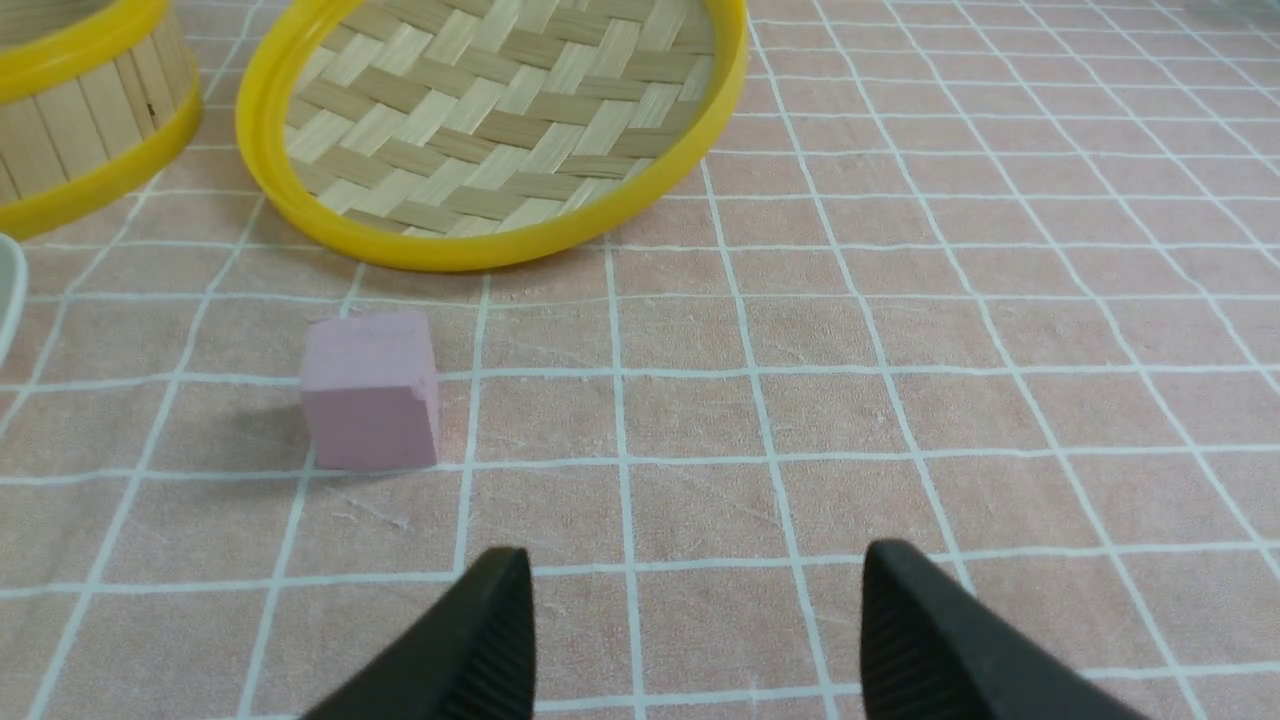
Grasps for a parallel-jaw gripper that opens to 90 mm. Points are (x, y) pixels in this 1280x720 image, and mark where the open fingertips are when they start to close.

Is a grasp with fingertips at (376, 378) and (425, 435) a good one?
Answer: No

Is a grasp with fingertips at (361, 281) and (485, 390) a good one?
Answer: No

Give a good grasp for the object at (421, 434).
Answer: [[282, 419], [473, 405]]

